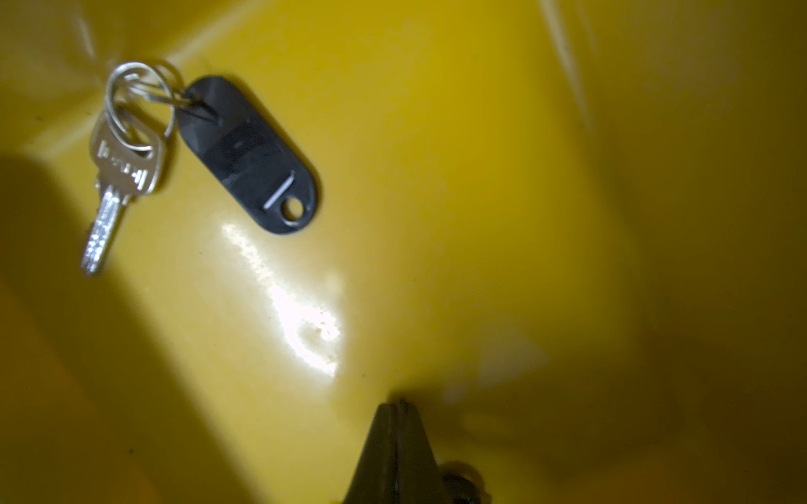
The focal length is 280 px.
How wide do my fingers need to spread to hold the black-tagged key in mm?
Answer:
22
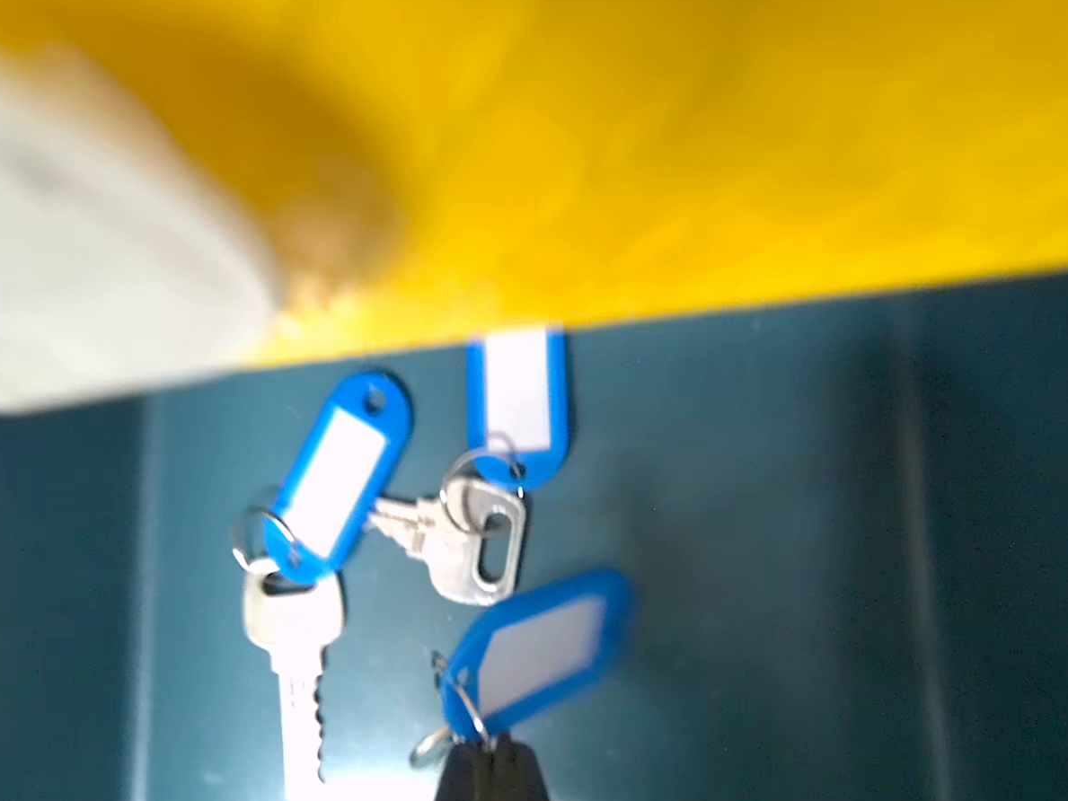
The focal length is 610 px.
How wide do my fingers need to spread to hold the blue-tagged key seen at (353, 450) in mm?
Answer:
23
